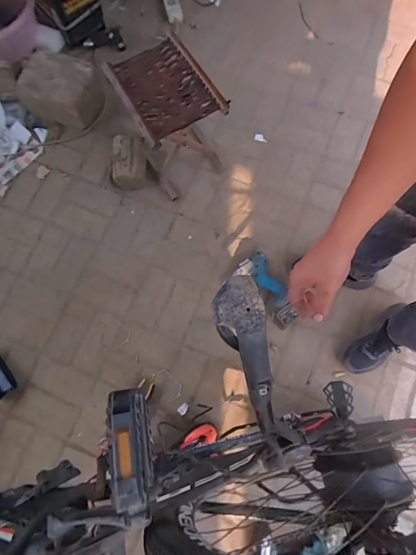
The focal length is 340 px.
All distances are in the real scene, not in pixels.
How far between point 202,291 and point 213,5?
1108mm

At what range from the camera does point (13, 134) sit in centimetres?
118.8

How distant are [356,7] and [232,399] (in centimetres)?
150.6

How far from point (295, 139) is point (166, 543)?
1164 millimetres

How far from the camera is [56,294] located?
42.55 inches

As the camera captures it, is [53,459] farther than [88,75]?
No

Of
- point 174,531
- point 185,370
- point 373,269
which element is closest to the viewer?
point 174,531

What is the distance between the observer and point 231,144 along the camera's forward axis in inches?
48.06

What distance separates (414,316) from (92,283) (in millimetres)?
909

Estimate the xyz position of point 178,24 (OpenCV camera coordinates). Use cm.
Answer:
(-10.3, -89.4, 121.0)

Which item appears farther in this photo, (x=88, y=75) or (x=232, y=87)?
(x=232, y=87)

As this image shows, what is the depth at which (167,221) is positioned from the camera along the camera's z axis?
111.9 centimetres

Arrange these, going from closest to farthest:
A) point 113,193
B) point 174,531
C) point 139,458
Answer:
1. point 139,458
2. point 174,531
3. point 113,193

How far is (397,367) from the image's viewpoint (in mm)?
996

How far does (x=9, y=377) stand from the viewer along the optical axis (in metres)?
0.995

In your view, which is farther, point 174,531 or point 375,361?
point 375,361

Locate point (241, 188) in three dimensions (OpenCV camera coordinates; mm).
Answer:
(117, -304, 1157)

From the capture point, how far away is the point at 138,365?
1.025 metres

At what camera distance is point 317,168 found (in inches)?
44.97

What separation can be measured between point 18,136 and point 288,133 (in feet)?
3.077

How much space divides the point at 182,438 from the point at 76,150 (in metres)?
1.015

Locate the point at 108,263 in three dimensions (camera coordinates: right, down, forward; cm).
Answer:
(-32.4, -4.3, 110.1)

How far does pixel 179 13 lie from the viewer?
1.343 meters
